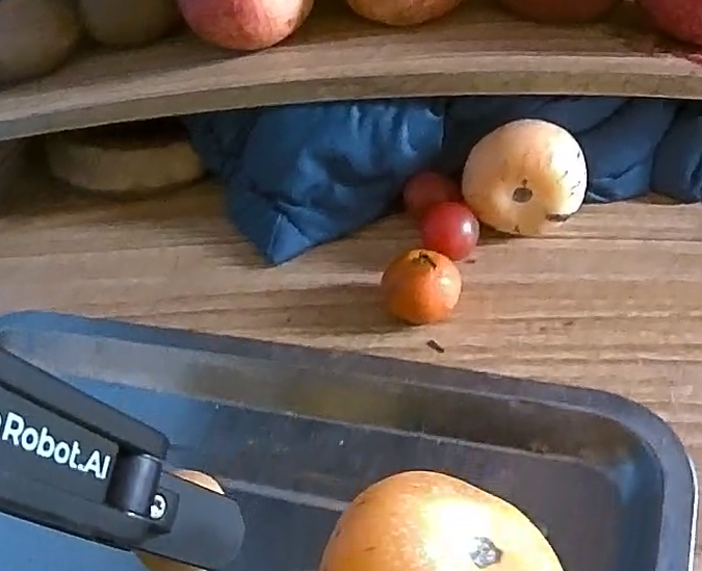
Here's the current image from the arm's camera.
### depth check: the spot at (581, 192) vs the tray at (675, 511), which is farther
Answer in a sentence.
Of the spot at (581, 192) and the tray at (675, 511), the more remote from the camera is the spot at (581, 192).

### Now find how far the tray at (675, 511) is from the shelf at (540, 69). I need it in inches. Answer in a sentence.
The vector from the shelf at (540, 69) to the tray at (675, 511) has a length of 7.4 inches.

### I'd like the distance from the camera to the shelf at (540, 69). I need it in inches. Tell me briefly.
The scene depth at the shelf at (540, 69) is 12.2 inches.

### How far away does the spot at (580, 114) sit from the point where this was shot? I need it in inches. Answer in a sentence.
In this image, the depth of the spot at (580, 114) is roughly 12.8 inches.

### is the spot at (440, 255) nearer to camera compared to the spot at (27, 37)
Yes

### Report the depth value at the spot at (599, 208). I need it in inches. Answer in a sentence.
As far as I can tell, the spot at (599, 208) is 13.3 inches from the camera.

### Depth estimate for the spot at (289, 183), please. I need it in inches. Answer in a sentence.
The distance from the camera to the spot at (289, 183) is 13.6 inches.

